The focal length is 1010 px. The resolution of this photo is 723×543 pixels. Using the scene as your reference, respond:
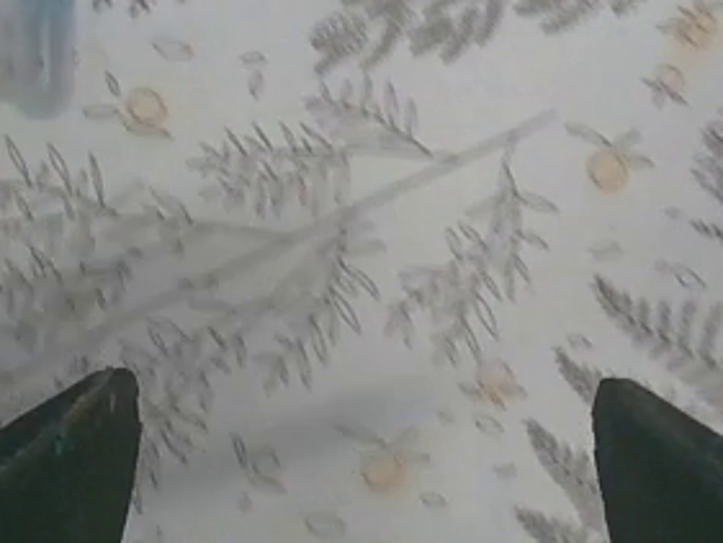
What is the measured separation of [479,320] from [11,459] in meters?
0.143

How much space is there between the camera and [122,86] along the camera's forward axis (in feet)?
0.722

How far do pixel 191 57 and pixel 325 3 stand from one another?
0.032m

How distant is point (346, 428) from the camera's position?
0.751ft

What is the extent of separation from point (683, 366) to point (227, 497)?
0.369ft

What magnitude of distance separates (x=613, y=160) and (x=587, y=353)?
46 millimetres

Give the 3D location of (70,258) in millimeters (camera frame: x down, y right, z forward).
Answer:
(-3, -63, 218)

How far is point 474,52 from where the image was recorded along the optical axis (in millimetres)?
233

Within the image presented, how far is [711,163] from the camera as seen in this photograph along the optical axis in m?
0.244

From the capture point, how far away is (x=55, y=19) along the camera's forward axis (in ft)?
0.713

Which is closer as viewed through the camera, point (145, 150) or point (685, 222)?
point (145, 150)

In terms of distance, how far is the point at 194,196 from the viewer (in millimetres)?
223

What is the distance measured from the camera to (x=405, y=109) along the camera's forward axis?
0.757 ft

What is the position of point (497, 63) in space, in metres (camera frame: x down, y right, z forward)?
(-0.048, 0.032, 0.234)

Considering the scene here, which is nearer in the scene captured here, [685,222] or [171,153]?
[171,153]

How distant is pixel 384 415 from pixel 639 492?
0.363ft

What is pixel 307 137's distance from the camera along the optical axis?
227 millimetres

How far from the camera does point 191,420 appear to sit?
223 mm

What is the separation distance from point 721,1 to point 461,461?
0.128 m

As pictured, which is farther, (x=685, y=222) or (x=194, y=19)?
(x=685, y=222)

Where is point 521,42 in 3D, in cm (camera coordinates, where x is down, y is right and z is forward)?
(-5.3, 3.7, 23.5)
